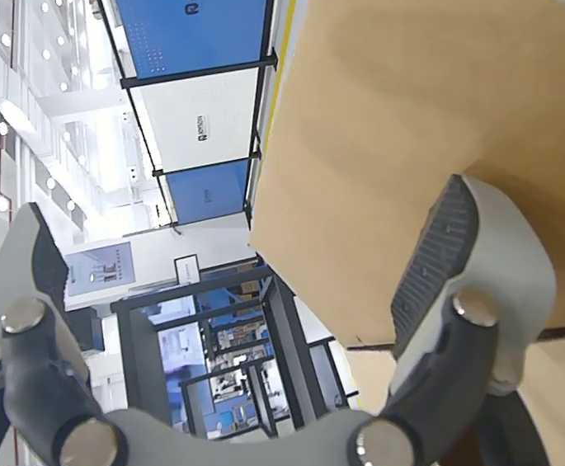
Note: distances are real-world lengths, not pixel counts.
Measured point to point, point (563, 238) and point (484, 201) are 0.032 m apart.
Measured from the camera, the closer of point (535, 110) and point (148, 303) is point (535, 110).
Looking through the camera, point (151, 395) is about 0.846 m away.
